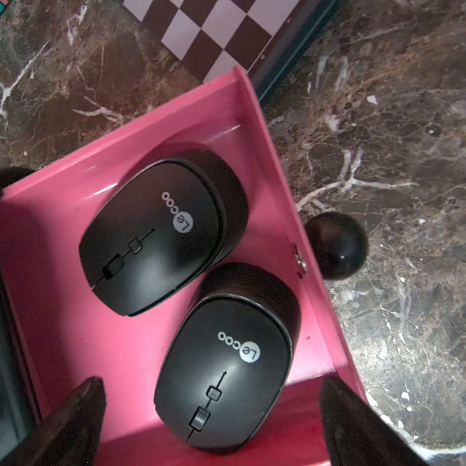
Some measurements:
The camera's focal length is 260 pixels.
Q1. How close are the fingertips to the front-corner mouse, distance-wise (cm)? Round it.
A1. ~3 cm

